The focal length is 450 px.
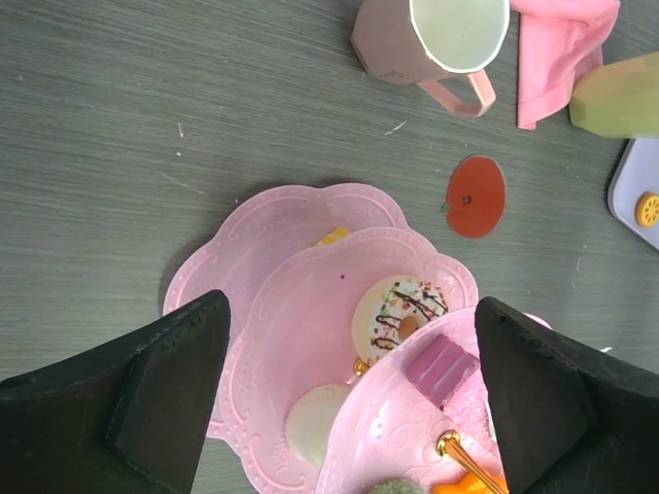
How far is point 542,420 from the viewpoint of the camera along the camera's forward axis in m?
0.09

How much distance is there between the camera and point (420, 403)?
0.688 feet

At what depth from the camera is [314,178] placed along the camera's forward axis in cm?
38.9

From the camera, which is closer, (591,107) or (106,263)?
(106,263)

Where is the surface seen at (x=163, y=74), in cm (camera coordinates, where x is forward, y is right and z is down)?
(33.2, -12.1, -12.6)

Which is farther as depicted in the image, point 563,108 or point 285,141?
point 563,108

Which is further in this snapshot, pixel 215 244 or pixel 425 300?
pixel 215 244

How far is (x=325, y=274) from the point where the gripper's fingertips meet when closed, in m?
0.14

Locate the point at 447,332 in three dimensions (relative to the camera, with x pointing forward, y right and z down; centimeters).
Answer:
(19.6, 5.3, 3.9)

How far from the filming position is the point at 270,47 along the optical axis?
356mm

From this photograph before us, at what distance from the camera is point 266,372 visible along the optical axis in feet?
0.93

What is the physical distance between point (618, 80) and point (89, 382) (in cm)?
51.0

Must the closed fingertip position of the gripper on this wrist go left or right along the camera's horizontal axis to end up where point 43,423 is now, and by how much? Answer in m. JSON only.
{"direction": "left", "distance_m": 0.046}

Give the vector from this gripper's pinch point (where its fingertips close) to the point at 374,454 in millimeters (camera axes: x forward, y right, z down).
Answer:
(52, 14, 76)

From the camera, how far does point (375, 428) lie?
7.77 inches

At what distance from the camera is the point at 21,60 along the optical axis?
301 mm

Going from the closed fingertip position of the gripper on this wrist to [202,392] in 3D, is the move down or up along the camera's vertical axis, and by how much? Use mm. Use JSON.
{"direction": "down", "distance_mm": 21}

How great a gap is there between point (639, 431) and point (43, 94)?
0.37 metres

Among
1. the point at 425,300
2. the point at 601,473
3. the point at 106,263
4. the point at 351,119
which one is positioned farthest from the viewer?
the point at 351,119

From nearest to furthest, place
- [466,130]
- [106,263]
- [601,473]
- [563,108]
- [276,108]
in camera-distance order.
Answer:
1. [601,473]
2. [106,263]
3. [276,108]
4. [466,130]
5. [563,108]

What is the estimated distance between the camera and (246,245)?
368 mm

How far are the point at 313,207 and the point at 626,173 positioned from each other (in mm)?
425

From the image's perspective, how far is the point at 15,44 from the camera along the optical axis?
0.980 feet

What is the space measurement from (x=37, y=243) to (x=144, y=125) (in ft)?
0.37

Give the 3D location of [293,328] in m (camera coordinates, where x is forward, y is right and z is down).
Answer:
(0.287, -0.022, 0.052)

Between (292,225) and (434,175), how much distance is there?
155mm

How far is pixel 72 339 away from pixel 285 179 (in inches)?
8.00
